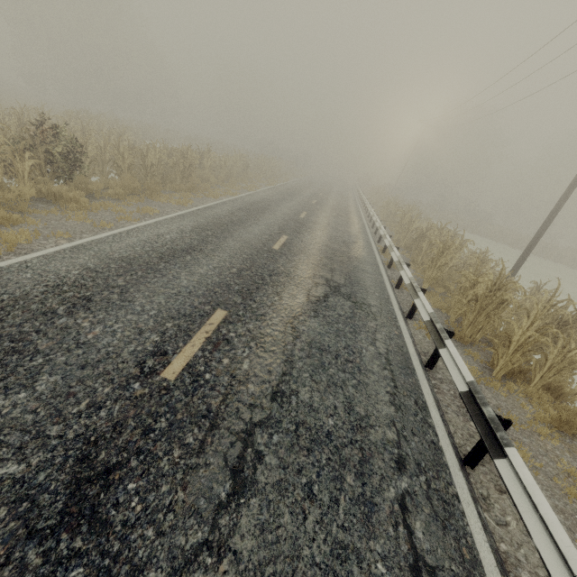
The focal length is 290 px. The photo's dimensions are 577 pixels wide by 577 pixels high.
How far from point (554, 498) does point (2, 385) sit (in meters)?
6.52

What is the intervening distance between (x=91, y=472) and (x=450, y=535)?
332 cm

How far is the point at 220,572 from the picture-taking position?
2.05 metres

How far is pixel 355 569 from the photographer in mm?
2307

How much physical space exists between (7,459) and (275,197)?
1665 centimetres

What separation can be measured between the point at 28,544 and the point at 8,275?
4150mm

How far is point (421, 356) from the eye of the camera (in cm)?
585

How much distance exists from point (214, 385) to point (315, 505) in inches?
65.2

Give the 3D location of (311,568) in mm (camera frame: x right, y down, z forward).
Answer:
(177, 2160, 2227)

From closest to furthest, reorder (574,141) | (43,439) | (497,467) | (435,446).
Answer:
(43,439)
(497,467)
(435,446)
(574,141)

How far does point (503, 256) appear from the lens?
28750mm

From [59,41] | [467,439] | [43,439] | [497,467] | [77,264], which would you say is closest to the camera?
[43,439]

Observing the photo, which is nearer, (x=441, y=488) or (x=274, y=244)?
(x=441, y=488)

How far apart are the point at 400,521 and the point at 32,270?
6.17 metres

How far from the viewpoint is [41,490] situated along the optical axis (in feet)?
7.15

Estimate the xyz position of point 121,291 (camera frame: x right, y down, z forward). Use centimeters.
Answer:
(-276, 5, 476)

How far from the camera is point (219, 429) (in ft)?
9.90

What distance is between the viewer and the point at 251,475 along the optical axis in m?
2.70

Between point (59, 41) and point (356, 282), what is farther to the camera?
point (59, 41)

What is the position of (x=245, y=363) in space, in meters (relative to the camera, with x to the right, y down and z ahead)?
(-0.59, 1.04, 3.99)

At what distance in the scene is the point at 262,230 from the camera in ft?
33.4

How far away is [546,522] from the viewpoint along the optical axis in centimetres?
231

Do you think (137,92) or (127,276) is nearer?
(127,276)
